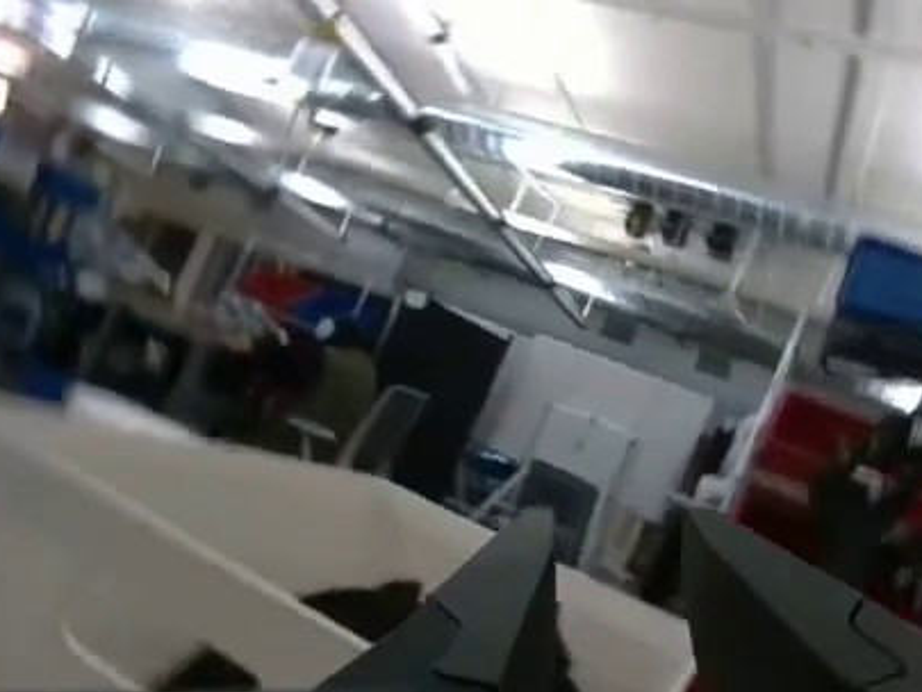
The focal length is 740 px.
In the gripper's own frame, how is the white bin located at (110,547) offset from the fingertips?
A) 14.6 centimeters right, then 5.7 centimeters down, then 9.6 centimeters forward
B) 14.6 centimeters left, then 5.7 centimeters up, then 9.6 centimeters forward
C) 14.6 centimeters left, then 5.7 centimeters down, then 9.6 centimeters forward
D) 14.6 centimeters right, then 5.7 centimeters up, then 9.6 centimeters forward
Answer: C
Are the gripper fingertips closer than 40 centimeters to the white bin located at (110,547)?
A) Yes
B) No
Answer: A
